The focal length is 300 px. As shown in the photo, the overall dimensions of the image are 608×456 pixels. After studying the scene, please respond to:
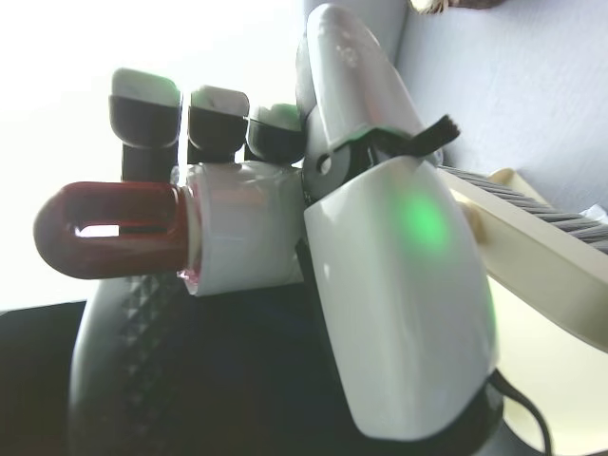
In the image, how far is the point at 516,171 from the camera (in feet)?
0.679
